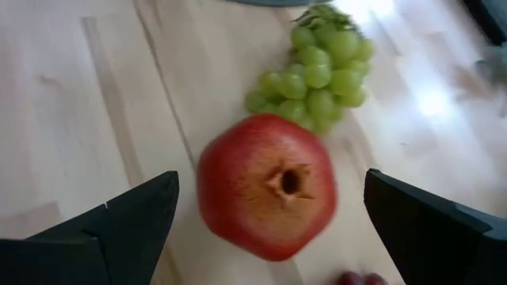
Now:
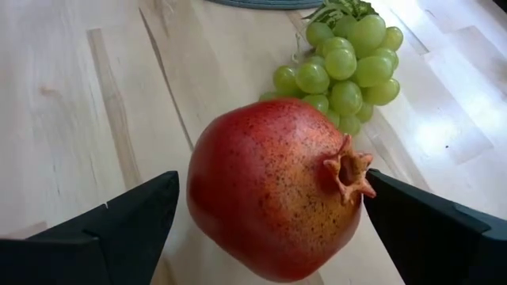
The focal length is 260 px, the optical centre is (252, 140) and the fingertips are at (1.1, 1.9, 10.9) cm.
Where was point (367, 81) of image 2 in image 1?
[339, 90]
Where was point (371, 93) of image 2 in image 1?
[342, 99]
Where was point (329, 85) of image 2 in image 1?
[306, 91]
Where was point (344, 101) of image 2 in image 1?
[318, 107]
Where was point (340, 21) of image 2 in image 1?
[321, 28]
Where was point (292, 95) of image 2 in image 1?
[275, 98]
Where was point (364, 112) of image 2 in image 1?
[335, 114]
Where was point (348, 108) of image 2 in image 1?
[322, 112]
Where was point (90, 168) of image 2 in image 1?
[94, 157]
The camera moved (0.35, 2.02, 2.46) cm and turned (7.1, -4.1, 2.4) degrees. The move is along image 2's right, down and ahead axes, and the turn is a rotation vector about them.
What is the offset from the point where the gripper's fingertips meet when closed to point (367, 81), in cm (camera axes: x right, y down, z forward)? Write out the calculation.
Match in image 1: (339, 90)
Lens distortion: small
Without the rotation = (339, 90) rotated by (-7.1, 4.1, -2.4) degrees = (357, 118)
Disparity in y = 118 − 81 = 37 px
Pixels from centre = 118 − 140 = -22 px
Depth = (focal length × move down − pixels from centre × move ahead) / disparity = (260 × 2.02 − (-22) × 2.46) / 37 = (525.2 − (-54.12)) / 37 = 579.32 / 37 = 15.7 cm
Right of the camera = (x − centre x) × depth / focal length = (367 − 252) × 15.7 / 260 = 6.9 cm
Down from the camera = (y − centre y) × depth / focal length = (81 − 140) × 15.7 / 260 = -3.6 cm
Offset = (right, down, depth) − fingertips = (6.9, -3.6, 15.7) − (1.1, 1.9, 10.9) = (5.8, -5.5, 4.8) cm
Between the fingers? no
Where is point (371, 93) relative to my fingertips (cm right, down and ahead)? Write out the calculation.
Match in image 1: (342, 99)
Lens distortion: small
Without the rotation = (342, 99) rotated by (-7.1, 4.1, -2.4) degrees = (361, 127)
Disparity in y = 127 − 93 = 34 px
Pixels from centre = 127 − 140 = -13 px
Depth = (focal length × move down − pixels from centre × move ahead) / disparity = (260 × 2.02 − (-13) × 2.46) / 34 = (525.2 − (-31.98)) / 34 = 557.18 / 34 = 16.4 cm
Right of the camera = (x − centre x) × depth / focal length = (371 − 252) × 16.4 / 260 = 7.5 cm
Down from the camera = (y − centre y) × depth / focal length = (93 − 140) × 16.4 / 260 = -3.0 cm
Offset = (right, down, depth) − fingertips = (7.5, -3.0, 16.4) − (1.1, 1.9, 10.9) = (6.4, -4.9, 5.5) cm
Between the fingers? no
